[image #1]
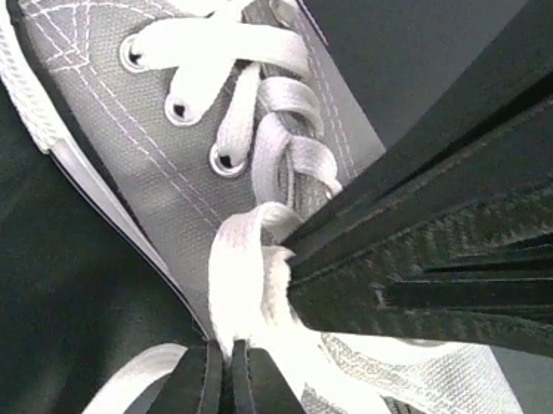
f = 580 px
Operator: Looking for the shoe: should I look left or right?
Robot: left
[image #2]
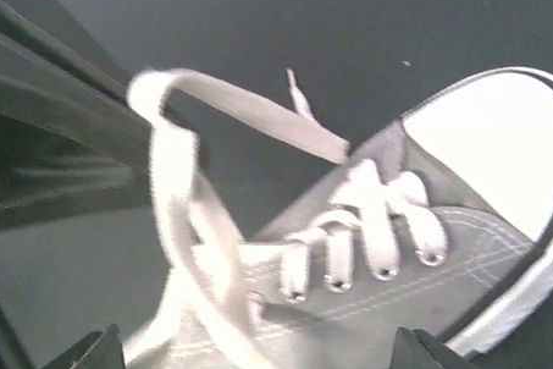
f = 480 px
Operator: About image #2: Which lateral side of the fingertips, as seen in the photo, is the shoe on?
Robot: right
